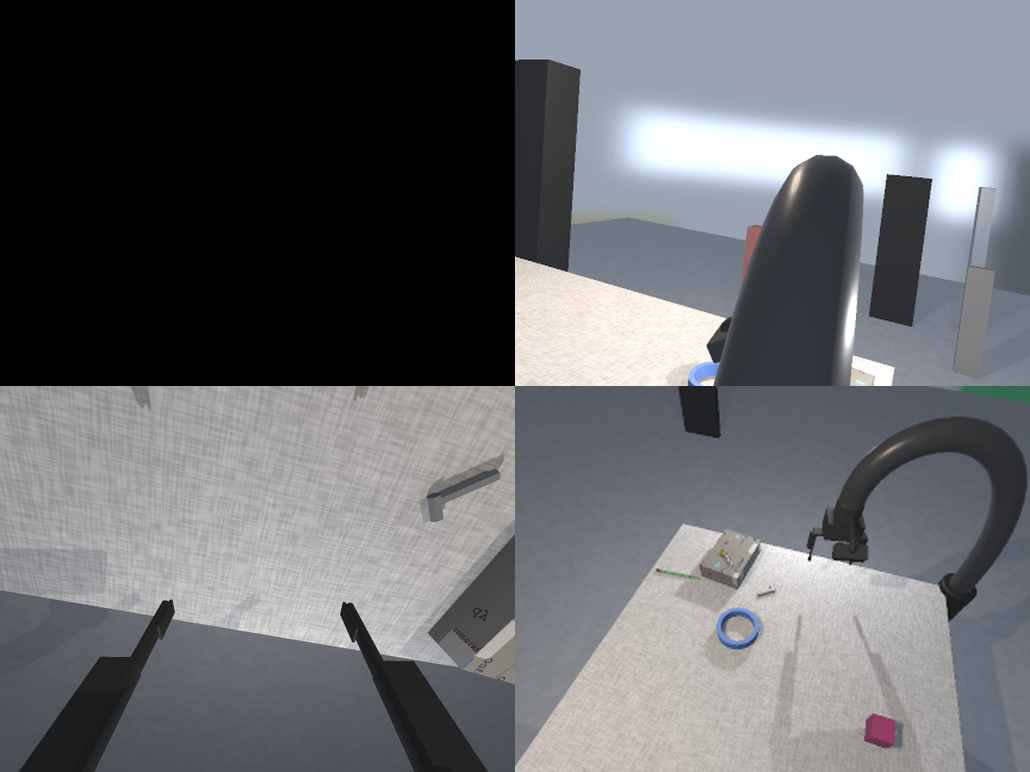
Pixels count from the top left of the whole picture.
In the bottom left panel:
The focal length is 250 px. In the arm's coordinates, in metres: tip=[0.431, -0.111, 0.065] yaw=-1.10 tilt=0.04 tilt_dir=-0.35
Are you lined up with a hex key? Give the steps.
Hex key: pixel (457, 491)
Going straight down, the gripper lands at: (255, 556)
Offset right in the picture ≈ 0.144 m
Offset up in the picture ≈ 0.054 m
Picture right, in the arm's axes = (cos(yaw), sin(yaw)) = (cos(-1.10), sin(-1.10)) = (0.454, -0.891)
Picture up, in the arm's axes = (-sin(yaw), cos(yaw)) = (0.891, 0.454)
Move = offset right * picture right + offset up * picture up = 0.144 * (0.454, -0.891) + 0.054 * (0.891, 0.454) = (0.113, -0.104) m
New position = tip + move = (0.431, -0.111) + (0.113, -0.104) = (0.544, -0.215) m
Distance to move = sqrt(0.113^2 + (-0.104)^2) = 0.154 m
Lined up (within 0.02 m)? 0.154 >= 0.02, so no
